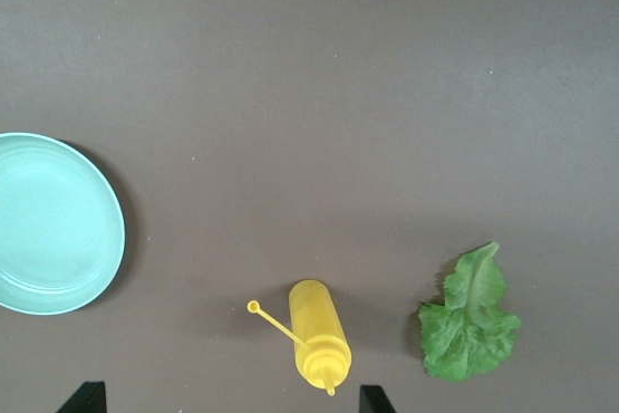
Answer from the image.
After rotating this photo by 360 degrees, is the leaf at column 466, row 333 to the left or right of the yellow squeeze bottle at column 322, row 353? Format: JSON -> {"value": "right"}
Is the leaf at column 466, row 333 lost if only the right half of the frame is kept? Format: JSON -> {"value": "no"}
